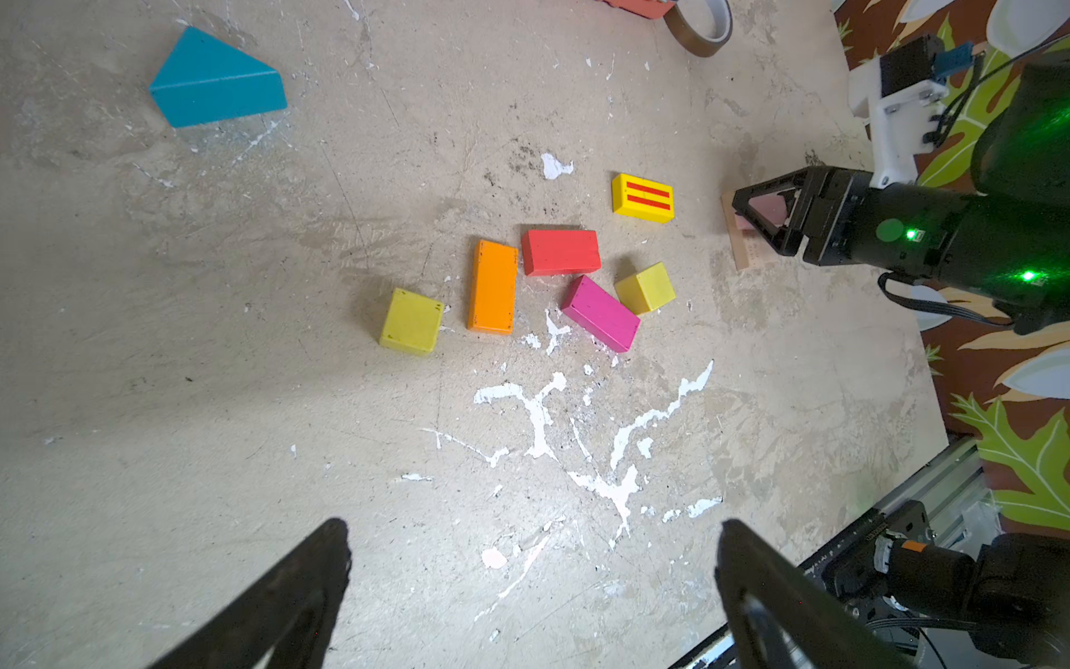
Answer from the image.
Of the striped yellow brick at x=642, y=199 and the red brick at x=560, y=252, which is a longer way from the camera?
the striped yellow brick
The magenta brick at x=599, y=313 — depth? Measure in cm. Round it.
29 centimetres
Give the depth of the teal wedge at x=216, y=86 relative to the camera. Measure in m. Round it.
0.20 metres
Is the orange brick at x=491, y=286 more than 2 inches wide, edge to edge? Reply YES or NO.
NO
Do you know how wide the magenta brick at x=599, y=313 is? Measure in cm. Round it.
3 centimetres
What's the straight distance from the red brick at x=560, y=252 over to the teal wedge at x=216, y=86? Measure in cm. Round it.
21 centimetres
